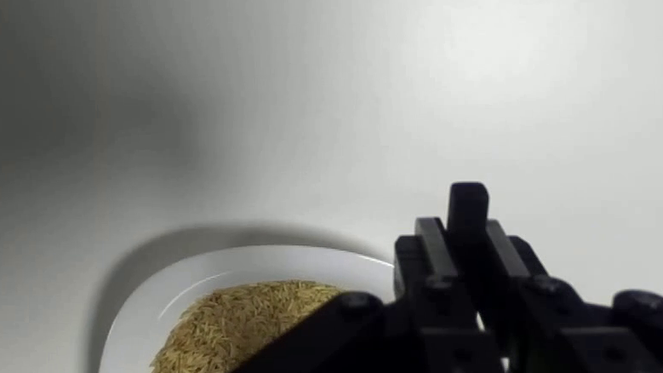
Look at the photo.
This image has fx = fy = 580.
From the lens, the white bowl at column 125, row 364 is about 33.4 cm away.
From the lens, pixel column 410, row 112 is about 33.8 cm away.
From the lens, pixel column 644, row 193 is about 37.0 cm away.
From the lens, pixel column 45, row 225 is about 33.3 cm away.
